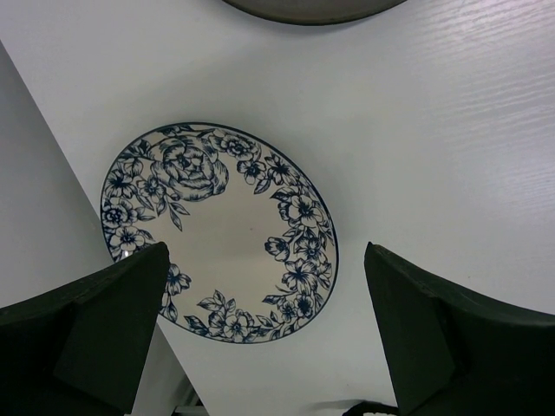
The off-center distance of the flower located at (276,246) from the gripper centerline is 3 millimeters right.
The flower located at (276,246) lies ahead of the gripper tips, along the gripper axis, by 83 millimeters.
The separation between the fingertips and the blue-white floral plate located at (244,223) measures 147 millimeters.
